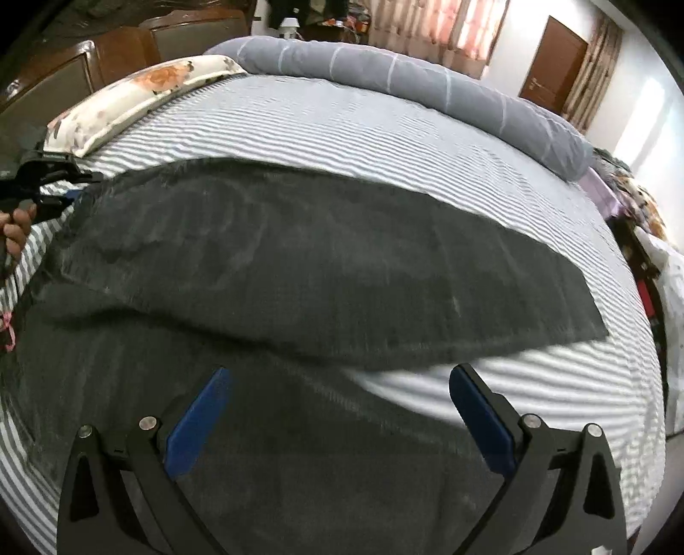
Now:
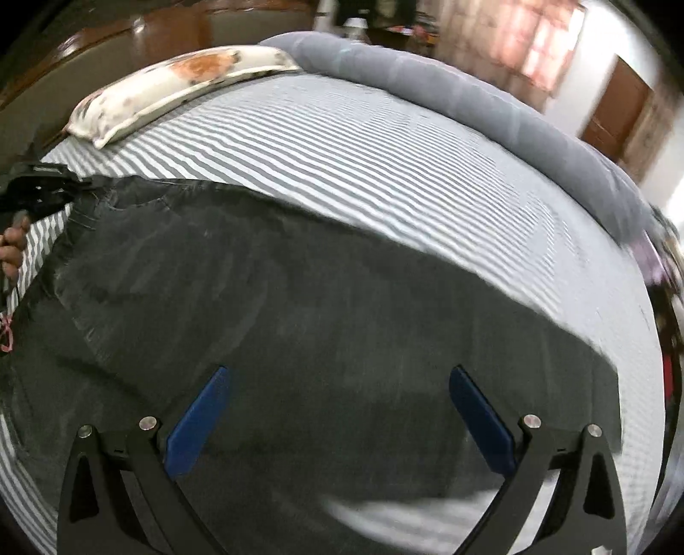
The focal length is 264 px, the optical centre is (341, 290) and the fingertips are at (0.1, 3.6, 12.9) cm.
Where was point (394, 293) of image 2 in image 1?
[365, 212]
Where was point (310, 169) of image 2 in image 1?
[278, 142]
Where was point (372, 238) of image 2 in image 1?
[340, 178]
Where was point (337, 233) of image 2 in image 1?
[311, 178]
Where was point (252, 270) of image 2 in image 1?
[249, 210]
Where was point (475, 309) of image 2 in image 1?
[433, 218]
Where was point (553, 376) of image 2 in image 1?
[517, 264]
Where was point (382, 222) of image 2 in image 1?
[344, 169]
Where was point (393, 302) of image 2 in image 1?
[366, 218]
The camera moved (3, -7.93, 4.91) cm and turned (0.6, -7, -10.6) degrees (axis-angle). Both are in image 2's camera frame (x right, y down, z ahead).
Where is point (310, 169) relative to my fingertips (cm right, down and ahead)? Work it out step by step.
Match in image 1: (278, 142)
Lens distortion: too large to triangulate
Depth by eye ≈ 31.2 cm
Right of the camera ≈ -4.0 cm
Down from the camera ≈ -15.5 cm
Offset = (right, down, depth) - fingertips = (-4.0, -15.5, 31.2) - (0.1, 3.6, 12.9) = (-4.1, -19.1, 18.3) cm
Would closing now pinch that exact spot? no
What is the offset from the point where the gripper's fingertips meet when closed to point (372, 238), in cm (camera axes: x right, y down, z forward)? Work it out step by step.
Match in image 1: (340, 178)
Lens distortion: too large to triangulate
Depth by eye ≈ 26.2 cm
Right of the camera = (x - centre x) × depth / focal length = (372 - 341) × 26.2 / 264 = 3.1 cm
Down from the camera = (y - centre y) × depth / focal length = (238 - 290) × 26.2 / 264 = -5.2 cm
Offset = (right, down, depth) - fingertips = (3.1, -5.2, 26.2) - (0.1, 3.6, 12.9) = (3.0, -8.8, 13.3) cm
Would closing now pinch that exact spot? no
